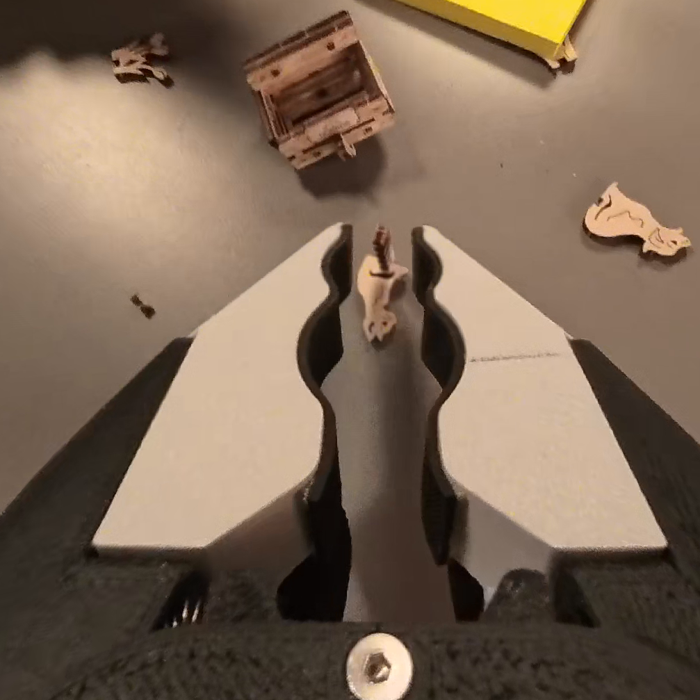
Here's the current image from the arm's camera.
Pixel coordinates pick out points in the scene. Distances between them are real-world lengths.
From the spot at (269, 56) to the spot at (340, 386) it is 9.8 cm.
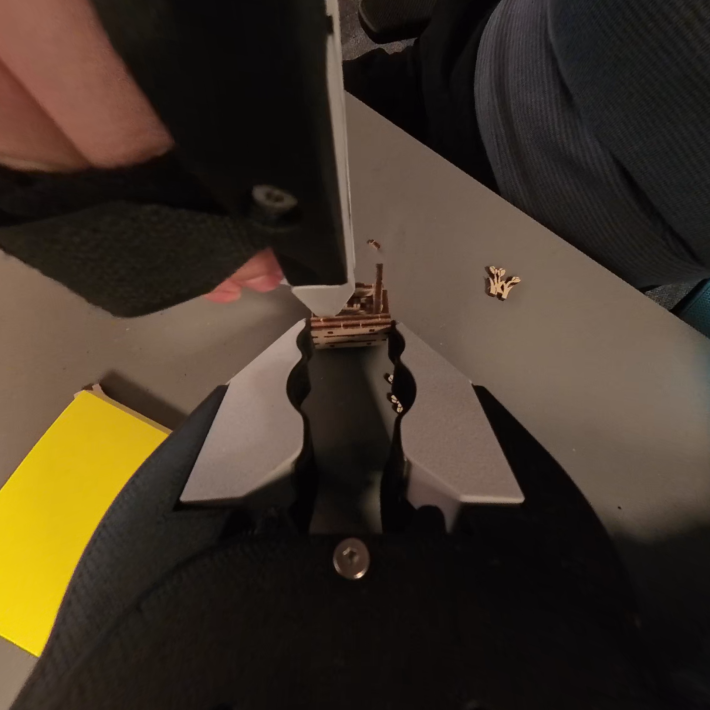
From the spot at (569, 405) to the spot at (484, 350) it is 5.4 cm.
